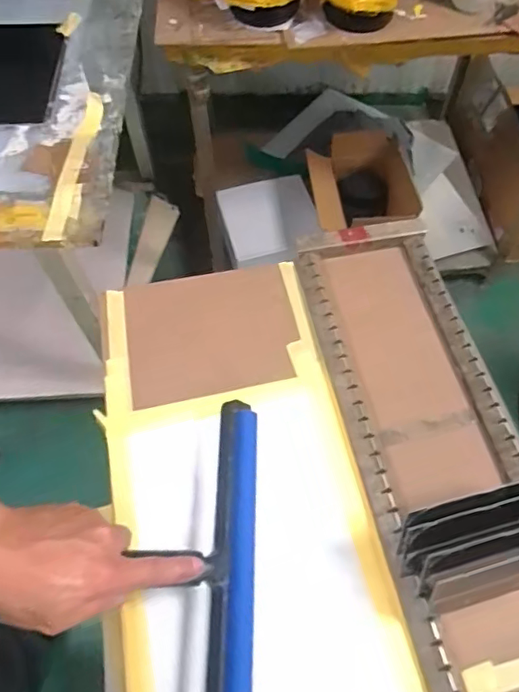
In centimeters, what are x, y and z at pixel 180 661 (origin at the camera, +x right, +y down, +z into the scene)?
(-6.9, 28.0, 51.8)

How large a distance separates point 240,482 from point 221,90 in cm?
173.7

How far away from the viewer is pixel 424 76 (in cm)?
188.4

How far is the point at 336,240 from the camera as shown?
2.277ft

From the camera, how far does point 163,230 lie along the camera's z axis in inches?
62.02

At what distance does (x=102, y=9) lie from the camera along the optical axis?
0.809 m

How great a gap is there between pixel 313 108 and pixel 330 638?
1674 mm

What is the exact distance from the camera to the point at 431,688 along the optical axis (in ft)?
1.583

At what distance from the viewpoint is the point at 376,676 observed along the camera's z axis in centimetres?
49.2

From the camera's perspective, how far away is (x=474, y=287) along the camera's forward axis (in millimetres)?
1585

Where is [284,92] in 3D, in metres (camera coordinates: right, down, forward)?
(0.096, -0.955, 1.942)

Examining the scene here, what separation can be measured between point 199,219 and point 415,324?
1320 millimetres

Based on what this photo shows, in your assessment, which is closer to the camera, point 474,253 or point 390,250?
point 390,250

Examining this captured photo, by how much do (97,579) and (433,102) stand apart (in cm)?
215.8

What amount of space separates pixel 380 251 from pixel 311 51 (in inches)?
14.59

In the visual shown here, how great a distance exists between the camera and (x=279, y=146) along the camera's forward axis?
1703 millimetres

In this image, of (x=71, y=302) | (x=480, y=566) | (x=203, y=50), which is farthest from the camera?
(x=71, y=302)

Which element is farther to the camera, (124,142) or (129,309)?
(124,142)

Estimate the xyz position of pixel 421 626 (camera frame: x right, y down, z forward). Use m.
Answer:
(0.147, 0.250, 0.502)

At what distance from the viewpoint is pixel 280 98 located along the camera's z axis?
1936mm

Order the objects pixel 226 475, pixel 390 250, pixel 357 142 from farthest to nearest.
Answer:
pixel 357 142
pixel 390 250
pixel 226 475

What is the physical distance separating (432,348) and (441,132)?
147.2 centimetres
